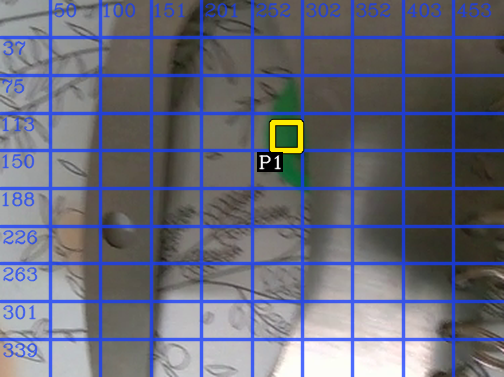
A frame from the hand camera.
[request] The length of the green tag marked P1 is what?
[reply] My estimate is 18 millimetres.
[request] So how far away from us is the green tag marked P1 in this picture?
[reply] Its depth is about 101 millimetres.
